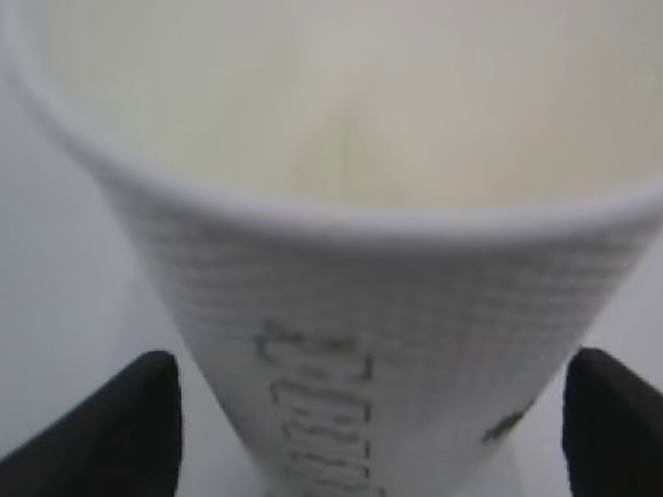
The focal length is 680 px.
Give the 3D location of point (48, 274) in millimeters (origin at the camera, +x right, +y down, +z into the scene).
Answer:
(-79, 7, 197)

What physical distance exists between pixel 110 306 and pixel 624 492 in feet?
0.456

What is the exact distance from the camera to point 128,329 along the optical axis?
0.185 meters

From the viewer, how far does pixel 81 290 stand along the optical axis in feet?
0.636

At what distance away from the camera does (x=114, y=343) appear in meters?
0.183

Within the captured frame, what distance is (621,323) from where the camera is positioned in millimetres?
185

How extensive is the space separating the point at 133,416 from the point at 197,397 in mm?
73

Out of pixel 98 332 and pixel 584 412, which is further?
pixel 98 332

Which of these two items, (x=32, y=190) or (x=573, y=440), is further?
(x=32, y=190)

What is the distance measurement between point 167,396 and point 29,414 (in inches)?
2.91

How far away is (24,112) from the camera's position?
0.244 metres

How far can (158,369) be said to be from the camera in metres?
0.110

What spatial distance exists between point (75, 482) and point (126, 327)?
0.343 feet

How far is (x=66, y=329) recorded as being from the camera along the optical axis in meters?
0.186

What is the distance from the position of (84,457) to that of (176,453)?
34 millimetres

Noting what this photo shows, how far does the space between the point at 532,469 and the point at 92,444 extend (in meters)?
0.107

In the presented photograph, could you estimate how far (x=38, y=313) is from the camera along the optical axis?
189mm

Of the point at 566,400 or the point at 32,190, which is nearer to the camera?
the point at 566,400

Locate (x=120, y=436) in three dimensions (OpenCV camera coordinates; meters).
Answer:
(-0.029, 0.026, 0.097)

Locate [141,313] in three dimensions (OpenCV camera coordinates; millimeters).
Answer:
(-51, 18, 188)

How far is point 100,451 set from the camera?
0.091 metres
